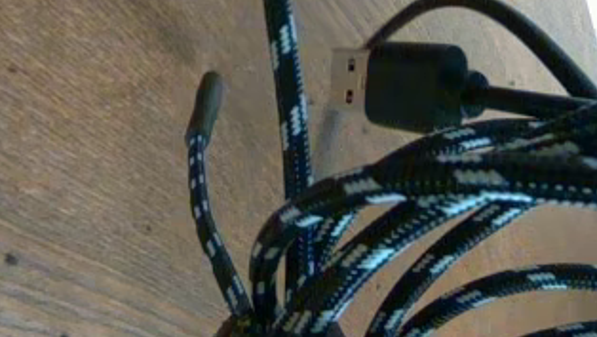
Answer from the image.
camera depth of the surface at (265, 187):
24.8 cm.
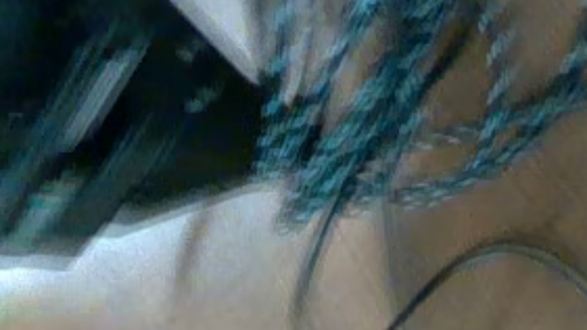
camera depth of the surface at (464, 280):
26.6 cm.
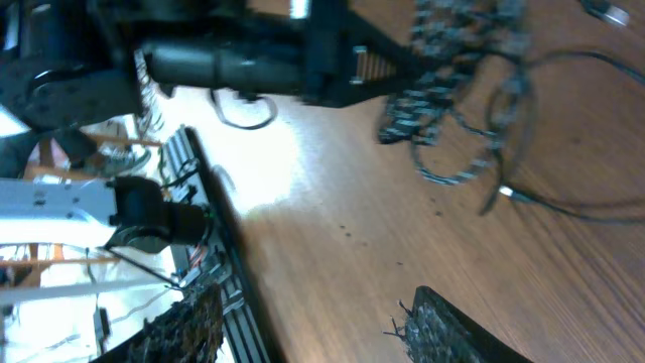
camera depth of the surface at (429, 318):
8.0 cm.
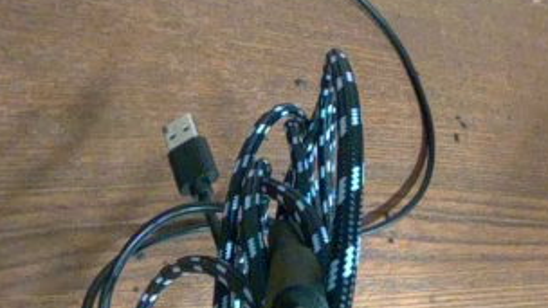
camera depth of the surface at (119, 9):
25.5 cm.
